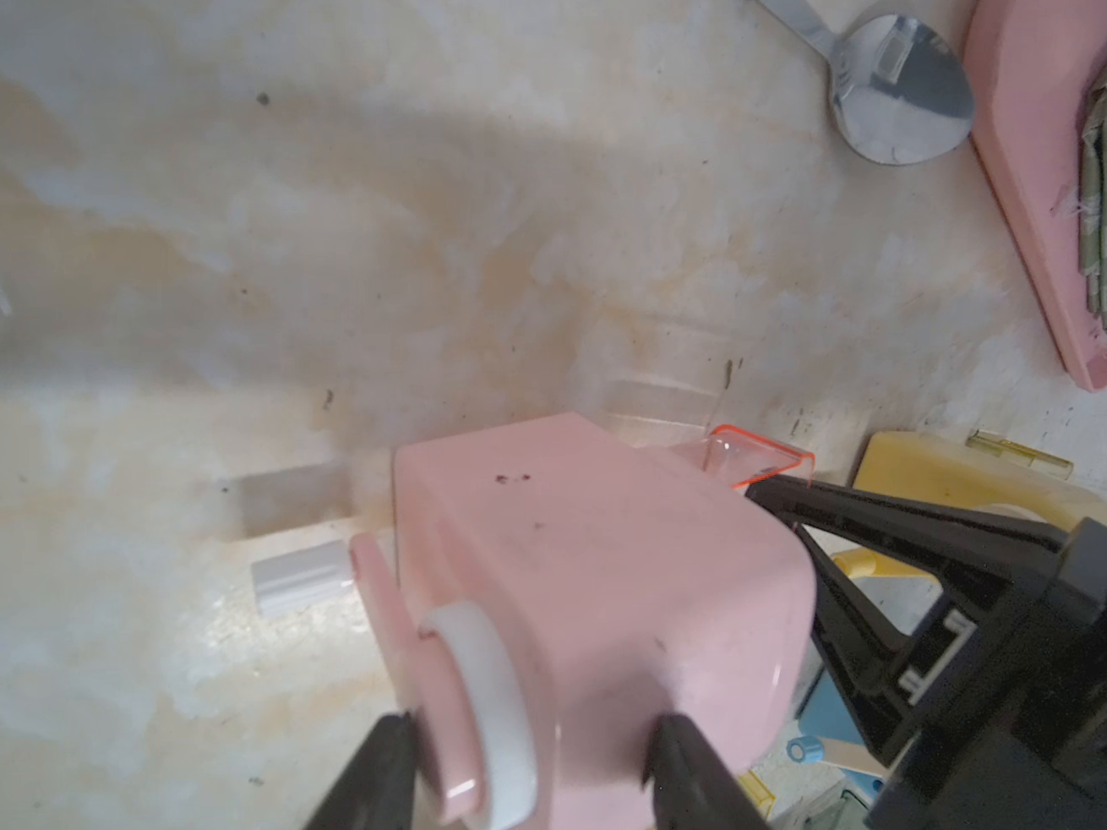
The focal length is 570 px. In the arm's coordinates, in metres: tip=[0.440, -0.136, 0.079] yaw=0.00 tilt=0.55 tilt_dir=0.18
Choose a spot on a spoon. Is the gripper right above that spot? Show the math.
Spoon: pixel (897, 95)
Spot straight below the gripper: (508, 717)
Gap right in the picture ≈ 0.163 m
Gap up in the picture ≈ 0.098 m
Picture right, in the arm's axes = (cos(yaw), sin(yaw)) = (cos(0.00), sin(0.00)) = (1.000, 0.000)
Picture up, in the arm's axes = (-sin(yaw), cos(yaw)) = (0.000, 1.000)
Move = gap right × picture right + gap up × picture up = 0.163 × (1.000, 0.000) + 0.098 × (0.000, 1.000) = (0.163, 0.098) m
New position = tip + move = (0.440, -0.136) + (0.163, 0.098) = (0.603, -0.038) m
Length of the move = √(0.163² + 0.098²) = 0.190 m
Lined up (within 0.02 m)? 0.190 ≥ 0.02, so no
